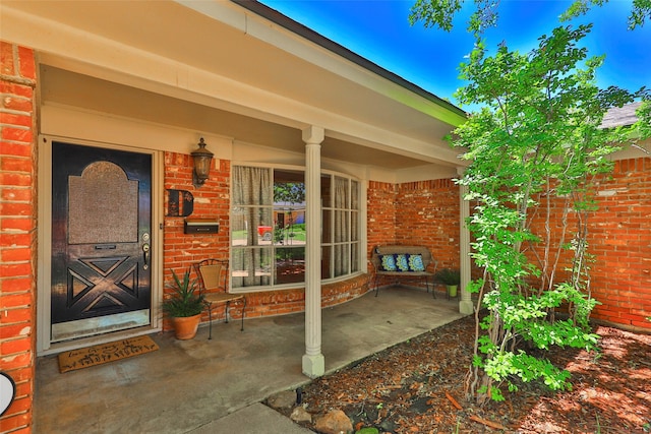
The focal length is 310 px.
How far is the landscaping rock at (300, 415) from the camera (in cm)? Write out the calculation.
Endpoints: (289, 415), (311, 415)
Real size: about 15.3 cm
Apparent size = 311 - 289 = 22 px
Depth = focal length * real size / apparent size = 310 * 15.3 / 22 = 215.6 cm
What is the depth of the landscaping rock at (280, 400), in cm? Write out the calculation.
Endpoints: (265, 401), (296, 398)
Real size: about 23.9 cm
Apparent size = sqrt((296 - 265)^2 + (401 - 398)^2) = 31 px
Depth = focal length * real size / apparent size = 310 * 23.9 / 31 = 239.0 cm
